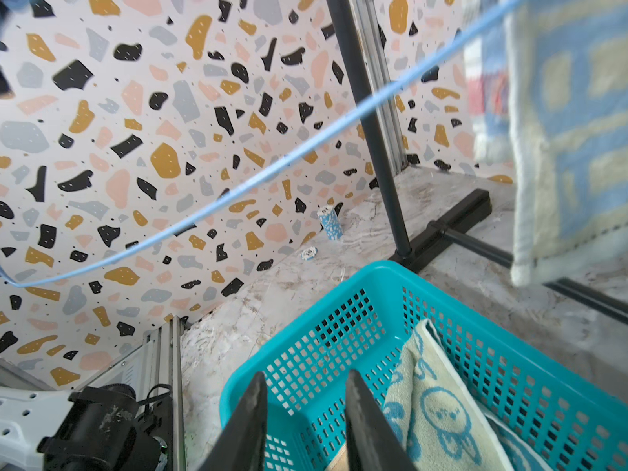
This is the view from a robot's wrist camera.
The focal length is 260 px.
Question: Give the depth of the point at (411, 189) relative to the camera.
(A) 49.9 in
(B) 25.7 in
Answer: (B)

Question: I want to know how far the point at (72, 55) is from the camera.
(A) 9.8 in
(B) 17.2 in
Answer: (B)

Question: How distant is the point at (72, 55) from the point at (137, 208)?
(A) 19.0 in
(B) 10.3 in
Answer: (B)

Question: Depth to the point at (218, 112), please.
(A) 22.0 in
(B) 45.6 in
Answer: (A)

